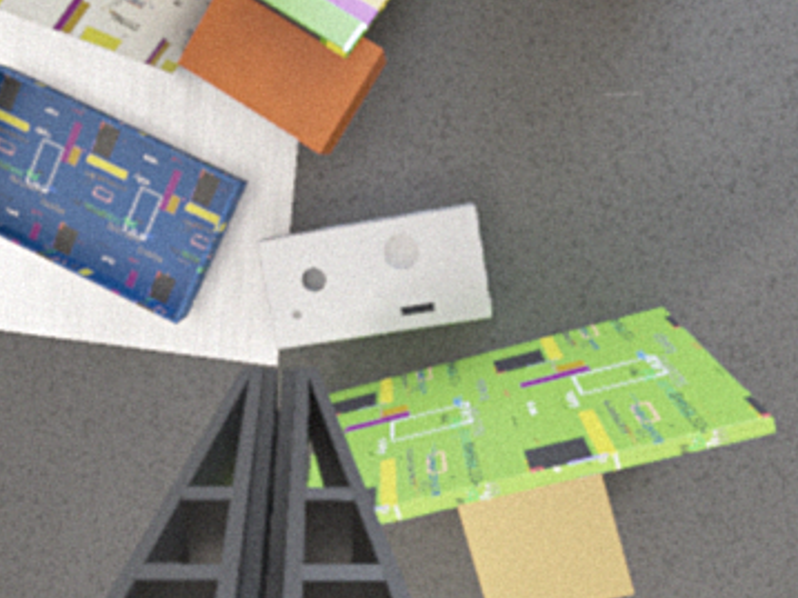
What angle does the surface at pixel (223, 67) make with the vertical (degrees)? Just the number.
90
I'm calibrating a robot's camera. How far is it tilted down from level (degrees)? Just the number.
80
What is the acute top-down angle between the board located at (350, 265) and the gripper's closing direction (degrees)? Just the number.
11
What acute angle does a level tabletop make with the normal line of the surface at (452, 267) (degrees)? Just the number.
90
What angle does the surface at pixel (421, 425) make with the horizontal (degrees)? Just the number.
80
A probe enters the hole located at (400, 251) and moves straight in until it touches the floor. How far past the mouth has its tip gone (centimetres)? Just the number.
0.4
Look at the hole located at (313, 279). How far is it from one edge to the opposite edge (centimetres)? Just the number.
1.1
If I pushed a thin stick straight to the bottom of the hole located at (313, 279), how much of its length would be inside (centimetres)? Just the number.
1.2
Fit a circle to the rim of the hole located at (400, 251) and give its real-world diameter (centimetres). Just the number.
1.5
